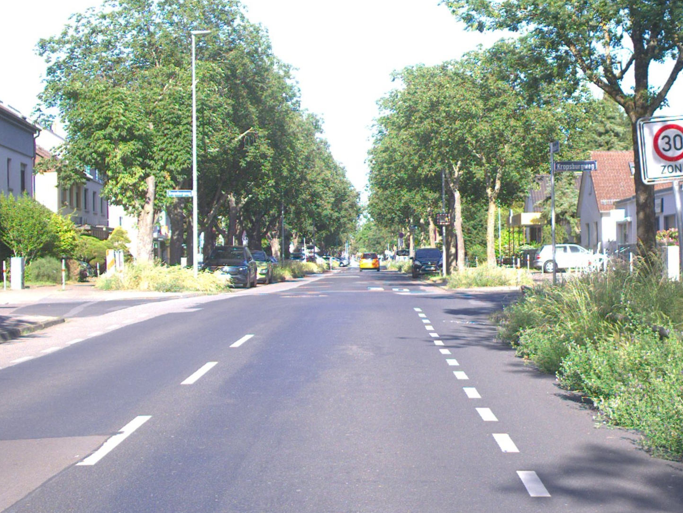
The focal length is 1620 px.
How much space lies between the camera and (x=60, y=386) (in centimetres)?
1763

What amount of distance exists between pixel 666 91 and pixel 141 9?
38656 millimetres

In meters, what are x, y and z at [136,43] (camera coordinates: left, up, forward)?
(7.92, 8.15, 62.97)

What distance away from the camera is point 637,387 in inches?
573

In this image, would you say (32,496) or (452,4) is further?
(452,4)

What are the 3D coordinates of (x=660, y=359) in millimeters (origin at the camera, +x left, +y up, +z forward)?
(-2737, -882, 13863)

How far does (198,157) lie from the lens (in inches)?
2184

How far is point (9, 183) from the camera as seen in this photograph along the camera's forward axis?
68368 mm

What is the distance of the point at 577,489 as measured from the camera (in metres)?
10.0

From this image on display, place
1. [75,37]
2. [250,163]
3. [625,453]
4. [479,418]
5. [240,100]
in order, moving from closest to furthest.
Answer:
[625,453]
[479,418]
[240,100]
[75,37]
[250,163]

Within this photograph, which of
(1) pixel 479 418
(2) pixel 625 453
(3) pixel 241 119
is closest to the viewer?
(2) pixel 625 453

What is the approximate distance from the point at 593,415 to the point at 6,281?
139 feet

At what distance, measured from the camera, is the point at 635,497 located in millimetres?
9923

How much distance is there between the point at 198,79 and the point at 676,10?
103 ft

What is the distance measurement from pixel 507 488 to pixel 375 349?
1221cm

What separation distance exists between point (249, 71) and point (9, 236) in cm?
1209

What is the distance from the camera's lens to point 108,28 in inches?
2396

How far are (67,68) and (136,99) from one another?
921 cm

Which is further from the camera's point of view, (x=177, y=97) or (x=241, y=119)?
(x=241, y=119)

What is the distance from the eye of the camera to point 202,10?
6084 cm

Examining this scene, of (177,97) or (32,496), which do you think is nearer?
(32,496)

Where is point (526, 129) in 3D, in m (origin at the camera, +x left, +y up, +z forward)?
(-5.89, 4.00, 51.51)

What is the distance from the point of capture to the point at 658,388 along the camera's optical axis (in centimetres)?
1398
